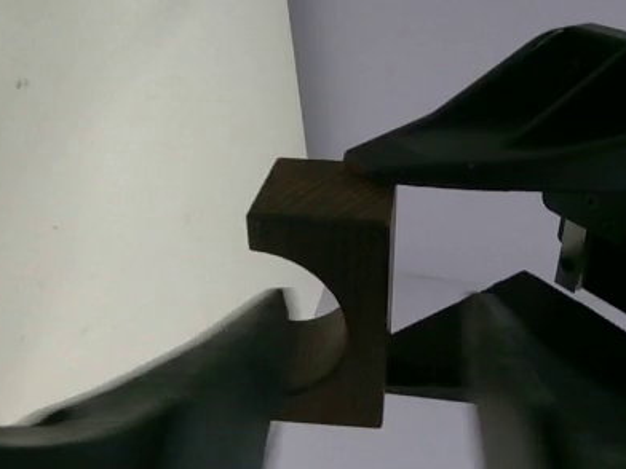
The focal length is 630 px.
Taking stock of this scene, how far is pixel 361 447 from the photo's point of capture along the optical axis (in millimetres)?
832

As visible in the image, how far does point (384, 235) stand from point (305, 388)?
4.7 cm

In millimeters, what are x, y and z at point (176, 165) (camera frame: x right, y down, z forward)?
(-105, -54, 507)

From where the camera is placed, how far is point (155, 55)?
45.8cm

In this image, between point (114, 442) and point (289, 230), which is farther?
point (289, 230)

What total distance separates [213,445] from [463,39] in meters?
0.699

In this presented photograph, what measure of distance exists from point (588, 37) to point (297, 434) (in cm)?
77.3

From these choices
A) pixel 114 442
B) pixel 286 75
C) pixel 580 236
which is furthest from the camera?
pixel 286 75

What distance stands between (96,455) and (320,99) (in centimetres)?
79.3

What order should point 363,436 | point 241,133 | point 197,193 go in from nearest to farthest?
point 197,193, point 241,133, point 363,436

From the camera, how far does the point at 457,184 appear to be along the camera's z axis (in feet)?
0.451

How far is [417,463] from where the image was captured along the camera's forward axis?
80.7 cm

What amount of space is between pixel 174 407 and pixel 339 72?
0.746 meters

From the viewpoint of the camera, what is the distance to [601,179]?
0.131 meters

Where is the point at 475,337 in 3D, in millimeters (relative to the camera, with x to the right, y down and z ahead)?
(32, 20, 122)

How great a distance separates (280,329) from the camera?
0.461 ft

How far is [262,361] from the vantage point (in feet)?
0.403

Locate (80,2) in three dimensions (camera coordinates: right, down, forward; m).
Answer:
(-0.131, -0.133, 0.375)

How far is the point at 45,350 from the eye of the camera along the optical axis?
388mm

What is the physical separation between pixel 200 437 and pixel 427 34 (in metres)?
0.705

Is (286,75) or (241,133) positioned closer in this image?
(241,133)

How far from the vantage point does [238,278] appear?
0.670m

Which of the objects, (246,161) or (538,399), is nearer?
(538,399)
